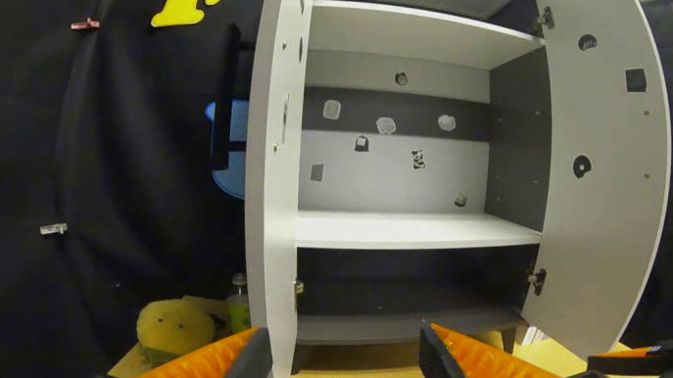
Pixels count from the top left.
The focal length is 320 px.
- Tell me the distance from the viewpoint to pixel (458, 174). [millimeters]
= 761
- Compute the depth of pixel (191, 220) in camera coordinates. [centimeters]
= 81.4
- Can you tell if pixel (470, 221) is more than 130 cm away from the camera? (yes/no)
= No
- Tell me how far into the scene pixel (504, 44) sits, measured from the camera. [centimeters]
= 53.6
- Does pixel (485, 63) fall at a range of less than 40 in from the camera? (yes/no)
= Yes
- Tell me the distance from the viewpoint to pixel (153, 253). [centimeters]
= 80.4
